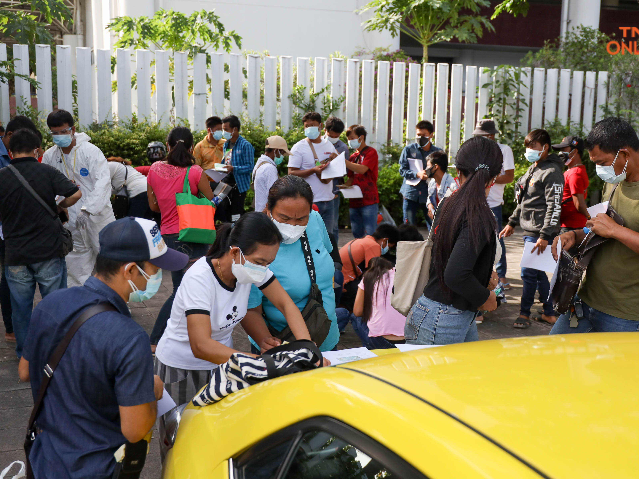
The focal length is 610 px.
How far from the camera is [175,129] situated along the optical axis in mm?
5314

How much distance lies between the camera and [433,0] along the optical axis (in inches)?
522

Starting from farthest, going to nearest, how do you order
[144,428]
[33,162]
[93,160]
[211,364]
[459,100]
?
[459,100], [93,160], [33,162], [211,364], [144,428]

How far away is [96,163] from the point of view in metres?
5.40

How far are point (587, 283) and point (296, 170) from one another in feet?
14.8

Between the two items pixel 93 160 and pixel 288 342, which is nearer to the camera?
pixel 288 342

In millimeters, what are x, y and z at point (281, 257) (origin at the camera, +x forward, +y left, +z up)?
(3325, 206, -100)

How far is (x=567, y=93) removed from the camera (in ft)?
39.1

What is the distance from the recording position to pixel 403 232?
517 cm

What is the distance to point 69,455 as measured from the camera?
2032 millimetres

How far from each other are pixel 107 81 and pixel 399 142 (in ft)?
17.0

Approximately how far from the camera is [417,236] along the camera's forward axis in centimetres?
519

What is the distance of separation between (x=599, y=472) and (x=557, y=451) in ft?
0.29

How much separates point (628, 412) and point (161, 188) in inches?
173

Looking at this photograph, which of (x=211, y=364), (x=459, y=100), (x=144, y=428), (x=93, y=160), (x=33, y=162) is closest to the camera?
(x=144, y=428)

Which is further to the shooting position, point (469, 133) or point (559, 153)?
point (469, 133)

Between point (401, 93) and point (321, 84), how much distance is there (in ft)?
4.96

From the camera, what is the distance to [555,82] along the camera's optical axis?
39.1 ft

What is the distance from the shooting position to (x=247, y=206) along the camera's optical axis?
32.7ft

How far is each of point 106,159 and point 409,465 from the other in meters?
5.14

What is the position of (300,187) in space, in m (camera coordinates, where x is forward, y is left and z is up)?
(3.31, 0.10, 0.28)

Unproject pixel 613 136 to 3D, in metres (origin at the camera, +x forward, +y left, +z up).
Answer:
(3.10, -1.50, 0.53)

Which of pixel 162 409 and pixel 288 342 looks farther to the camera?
pixel 288 342
